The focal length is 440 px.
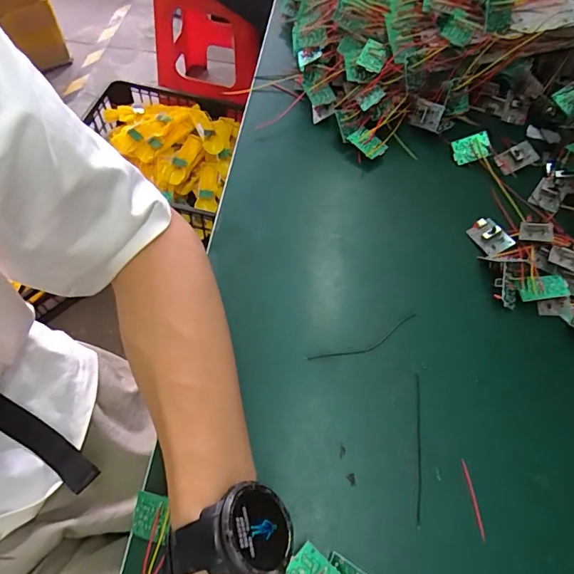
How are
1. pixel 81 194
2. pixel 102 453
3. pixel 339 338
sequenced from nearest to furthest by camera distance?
pixel 81 194 → pixel 339 338 → pixel 102 453

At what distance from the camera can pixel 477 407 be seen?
335 millimetres

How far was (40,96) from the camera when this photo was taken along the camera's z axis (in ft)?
0.816

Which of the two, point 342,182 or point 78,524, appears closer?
point 78,524

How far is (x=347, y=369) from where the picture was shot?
338 mm

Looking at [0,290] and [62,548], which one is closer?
[0,290]

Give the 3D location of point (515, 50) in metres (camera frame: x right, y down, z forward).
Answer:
(0.240, -0.249, 0.462)

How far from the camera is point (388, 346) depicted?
0.348m

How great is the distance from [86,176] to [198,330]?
116mm

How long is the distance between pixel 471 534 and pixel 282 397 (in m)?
0.152

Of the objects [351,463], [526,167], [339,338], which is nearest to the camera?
[351,463]

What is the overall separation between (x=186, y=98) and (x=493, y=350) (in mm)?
1157

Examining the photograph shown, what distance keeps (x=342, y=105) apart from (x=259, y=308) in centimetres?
25.7

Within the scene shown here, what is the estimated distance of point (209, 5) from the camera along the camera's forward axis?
4.016ft

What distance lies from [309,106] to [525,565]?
443 mm

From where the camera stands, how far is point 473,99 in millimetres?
508

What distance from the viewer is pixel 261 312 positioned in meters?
0.358

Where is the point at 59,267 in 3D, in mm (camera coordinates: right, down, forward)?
(-147, -13, 282)

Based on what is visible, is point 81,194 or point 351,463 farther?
point 351,463

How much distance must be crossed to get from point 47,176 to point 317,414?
232mm

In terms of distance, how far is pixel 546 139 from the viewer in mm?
495

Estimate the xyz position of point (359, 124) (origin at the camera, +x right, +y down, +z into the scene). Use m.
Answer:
(0.077, -0.172, 0.466)

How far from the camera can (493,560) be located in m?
0.280
